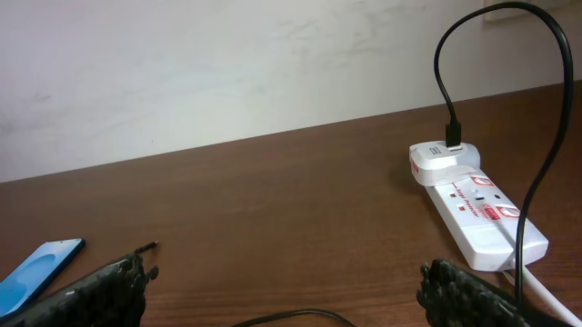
- The phone on the left side of the tool?
(A) Yes (B) No
- A
- Approach-axis distance from fingertips to the phone, please.
(A) 202mm (B) 109mm
- A
- how far is the phone off the gripper line vertically in the hand cam
(A) up 220mm (B) down 220mm
- B
